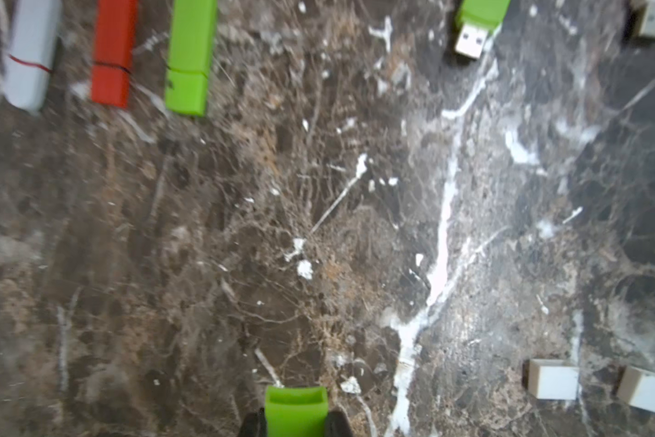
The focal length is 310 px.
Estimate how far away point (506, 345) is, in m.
0.156
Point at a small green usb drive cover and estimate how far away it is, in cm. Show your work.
Pixel: (195, 11)
Edge pixels: (169, 43), (212, 47)
Size in the image = sqrt((212 - 169)**2 + (47 - 43)**2) = 43 px
Physical size ~ 2.1 cm
Depth = focal length * physical size / size in the image = 310 * 2.1 / 43 = 15.1 cm
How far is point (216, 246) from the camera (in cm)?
16.6
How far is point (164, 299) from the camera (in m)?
0.171
